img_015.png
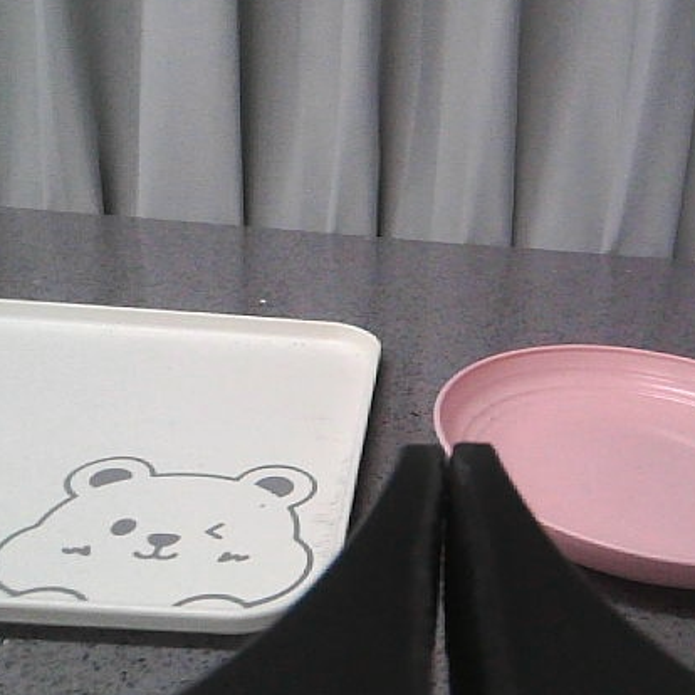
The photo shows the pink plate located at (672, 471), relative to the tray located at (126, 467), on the right.
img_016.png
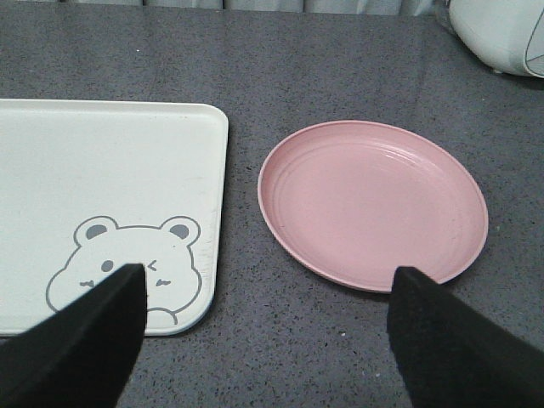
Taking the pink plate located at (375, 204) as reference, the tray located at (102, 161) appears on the left side in the photo.
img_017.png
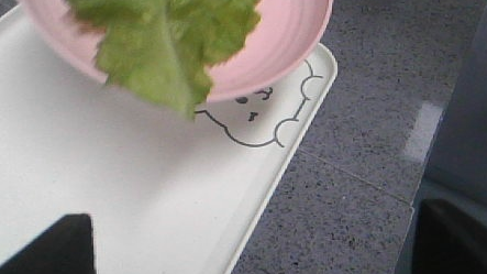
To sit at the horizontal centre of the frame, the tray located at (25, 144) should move right.
